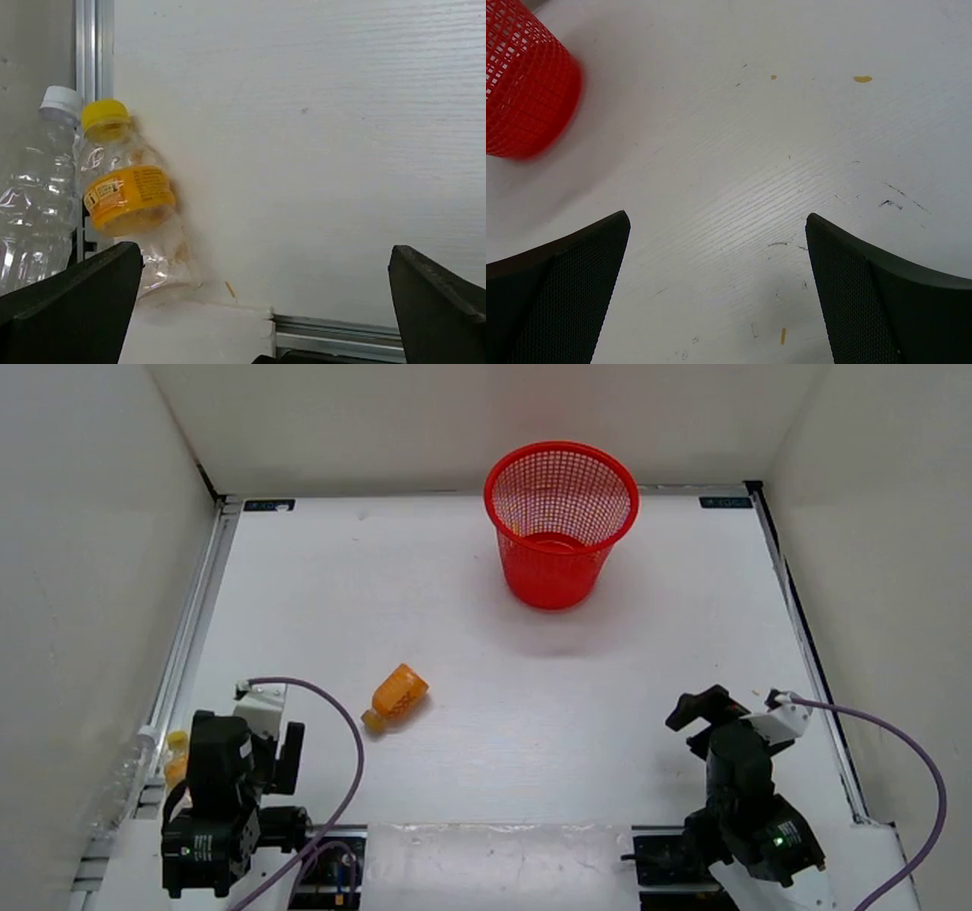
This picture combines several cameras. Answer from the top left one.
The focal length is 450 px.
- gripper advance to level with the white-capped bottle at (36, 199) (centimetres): 16
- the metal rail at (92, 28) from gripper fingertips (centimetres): 32
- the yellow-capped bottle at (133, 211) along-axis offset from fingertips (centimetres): 9
